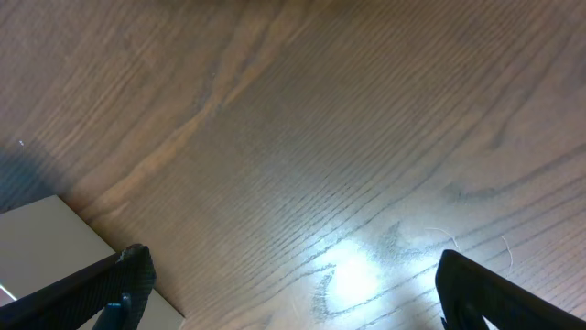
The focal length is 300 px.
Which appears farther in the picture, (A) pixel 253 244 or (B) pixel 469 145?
(A) pixel 253 244

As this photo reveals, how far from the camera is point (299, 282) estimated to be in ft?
0.964

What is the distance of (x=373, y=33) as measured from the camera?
237mm

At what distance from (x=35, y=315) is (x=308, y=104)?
8.77 inches

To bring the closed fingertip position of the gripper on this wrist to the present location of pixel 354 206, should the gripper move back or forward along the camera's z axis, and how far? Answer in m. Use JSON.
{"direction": "forward", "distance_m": 0.176}

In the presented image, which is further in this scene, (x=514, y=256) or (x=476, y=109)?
(x=514, y=256)

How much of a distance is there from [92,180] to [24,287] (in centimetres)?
10.4

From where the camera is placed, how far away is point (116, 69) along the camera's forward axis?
10.55 inches

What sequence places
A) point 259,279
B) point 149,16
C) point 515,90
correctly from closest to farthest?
1. point 515,90
2. point 149,16
3. point 259,279

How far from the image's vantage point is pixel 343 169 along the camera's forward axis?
264 mm

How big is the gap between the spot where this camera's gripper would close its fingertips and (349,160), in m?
0.179

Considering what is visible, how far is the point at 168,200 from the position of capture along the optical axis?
29.1cm

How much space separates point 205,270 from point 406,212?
20.5cm

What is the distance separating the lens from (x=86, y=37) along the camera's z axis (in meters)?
0.265

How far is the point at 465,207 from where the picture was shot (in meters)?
0.259

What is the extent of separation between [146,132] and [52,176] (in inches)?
4.64

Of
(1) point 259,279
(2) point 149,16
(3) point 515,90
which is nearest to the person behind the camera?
(3) point 515,90

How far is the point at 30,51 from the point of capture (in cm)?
27.4

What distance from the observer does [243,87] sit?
259mm

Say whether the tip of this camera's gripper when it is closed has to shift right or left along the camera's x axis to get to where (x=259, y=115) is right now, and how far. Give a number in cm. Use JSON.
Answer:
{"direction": "left", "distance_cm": 2.7}

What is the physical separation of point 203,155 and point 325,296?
18.2 cm

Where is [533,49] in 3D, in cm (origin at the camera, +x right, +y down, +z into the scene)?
(18.7, -8.8, 22.7)

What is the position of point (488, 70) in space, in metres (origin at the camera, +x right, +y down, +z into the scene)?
(0.157, -0.074, 0.233)

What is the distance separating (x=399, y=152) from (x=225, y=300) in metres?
0.228

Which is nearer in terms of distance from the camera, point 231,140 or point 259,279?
point 231,140

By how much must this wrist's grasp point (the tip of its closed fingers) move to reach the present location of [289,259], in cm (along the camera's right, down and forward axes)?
(0.0, 5.9, 19.5)

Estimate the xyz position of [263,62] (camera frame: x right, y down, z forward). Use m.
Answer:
(-0.023, -0.086, 0.252)
